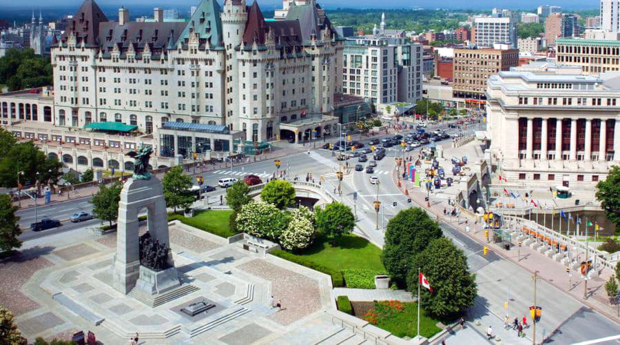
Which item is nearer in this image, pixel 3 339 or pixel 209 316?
pixel 3 339

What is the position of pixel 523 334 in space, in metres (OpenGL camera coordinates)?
(21.18, -16.07, -79.12)

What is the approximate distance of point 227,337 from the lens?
75125mm

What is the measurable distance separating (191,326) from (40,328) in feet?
47.7

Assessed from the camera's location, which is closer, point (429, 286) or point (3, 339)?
point (3, 339)

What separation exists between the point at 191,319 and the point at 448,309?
2539 centimetres

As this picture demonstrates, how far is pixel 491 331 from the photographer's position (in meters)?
78.9

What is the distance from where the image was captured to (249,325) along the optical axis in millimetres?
77875

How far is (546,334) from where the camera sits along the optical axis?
261ft

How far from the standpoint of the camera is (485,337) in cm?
7869

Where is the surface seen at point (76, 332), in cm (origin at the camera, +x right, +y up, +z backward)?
(-2156, -1481, -7388)

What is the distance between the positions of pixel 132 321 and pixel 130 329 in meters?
1.94

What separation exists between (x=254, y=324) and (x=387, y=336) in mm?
13068

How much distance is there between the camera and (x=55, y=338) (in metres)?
68.9

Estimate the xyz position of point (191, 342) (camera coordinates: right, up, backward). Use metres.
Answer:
(-11.04, -15.78, -74.25)

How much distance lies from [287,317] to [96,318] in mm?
18740

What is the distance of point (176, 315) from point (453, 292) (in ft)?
90.6

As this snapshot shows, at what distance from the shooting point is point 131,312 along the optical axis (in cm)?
7944

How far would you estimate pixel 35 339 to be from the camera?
240ft

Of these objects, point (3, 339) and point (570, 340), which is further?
point (570, 340)

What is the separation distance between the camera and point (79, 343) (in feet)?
238
